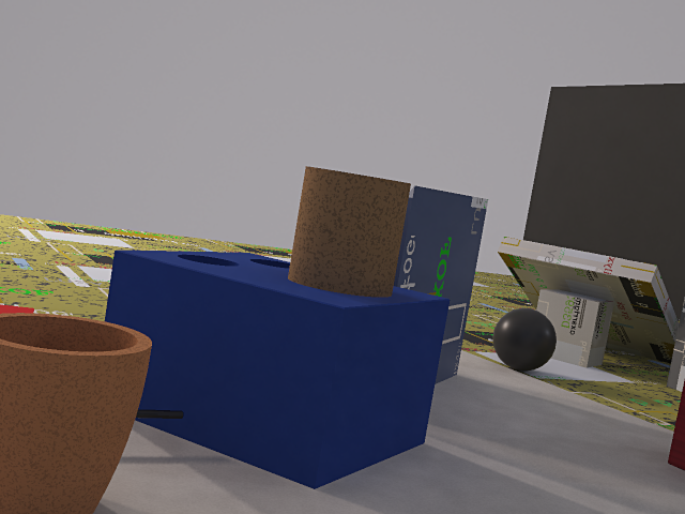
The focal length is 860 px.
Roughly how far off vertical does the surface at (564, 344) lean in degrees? 0 deg.
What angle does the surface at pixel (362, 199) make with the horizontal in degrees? 90 deg.
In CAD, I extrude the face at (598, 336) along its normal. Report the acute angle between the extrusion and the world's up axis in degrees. 90 deg.
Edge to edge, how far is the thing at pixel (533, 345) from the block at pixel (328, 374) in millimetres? 205mm.
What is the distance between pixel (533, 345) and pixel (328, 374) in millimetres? 301mm.
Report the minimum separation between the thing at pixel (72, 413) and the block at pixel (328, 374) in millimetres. 57mm.
